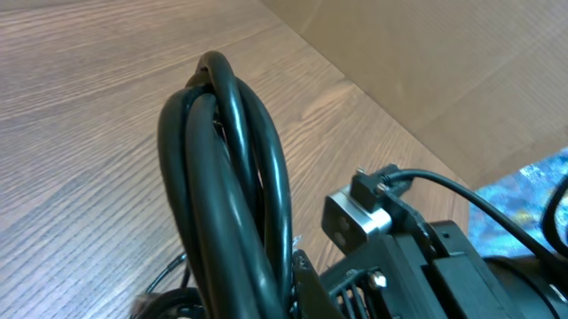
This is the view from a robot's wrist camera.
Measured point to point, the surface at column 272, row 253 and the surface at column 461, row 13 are 65.1 centimeters apart.
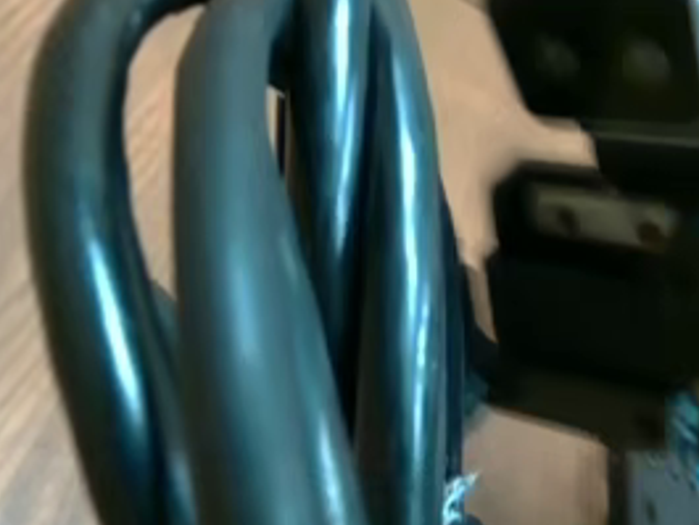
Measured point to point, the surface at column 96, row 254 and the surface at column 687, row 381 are 16.6 centimeters apart.
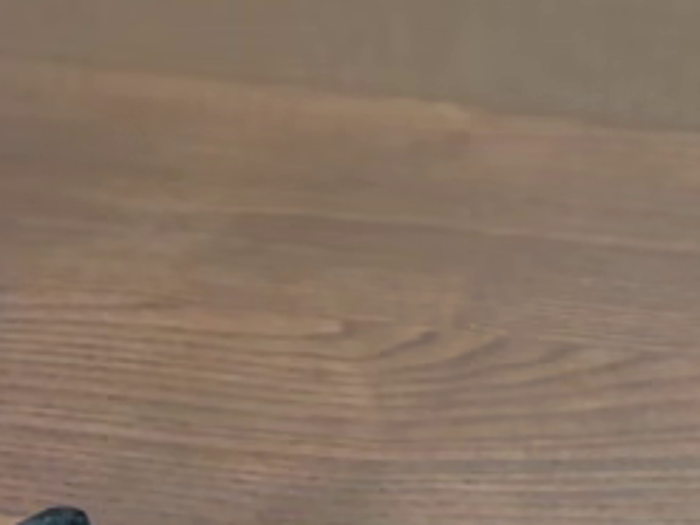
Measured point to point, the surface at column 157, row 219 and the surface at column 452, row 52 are 22.6 centimeters apart.
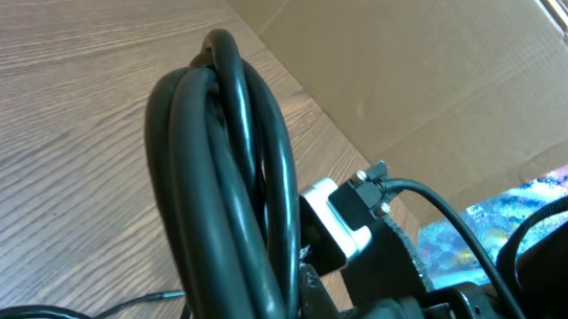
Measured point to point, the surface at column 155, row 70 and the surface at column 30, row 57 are 15.2 centimeters apart.
